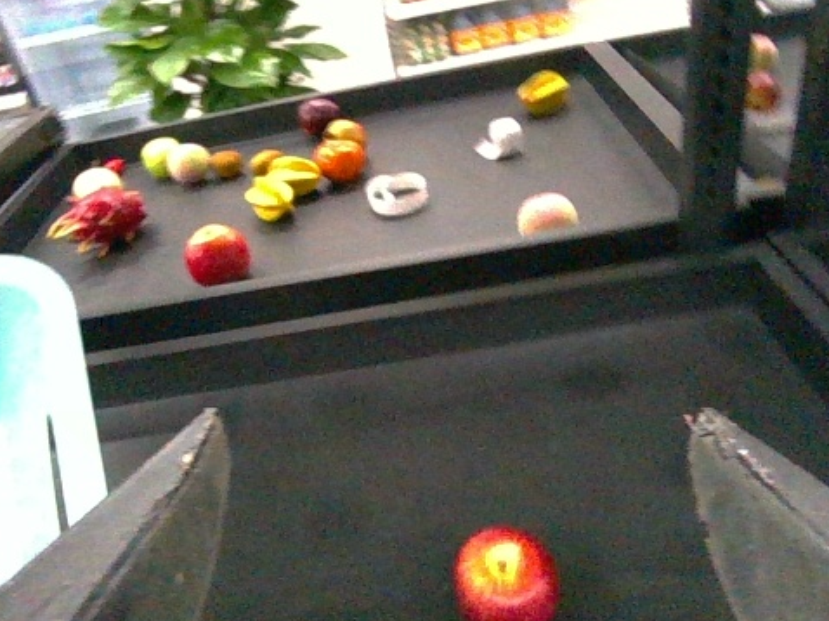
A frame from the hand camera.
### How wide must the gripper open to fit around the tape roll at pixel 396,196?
10.3 centimeters

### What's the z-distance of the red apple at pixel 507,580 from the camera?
50.6 centimeters

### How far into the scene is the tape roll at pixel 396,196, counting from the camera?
109.9 centimeters

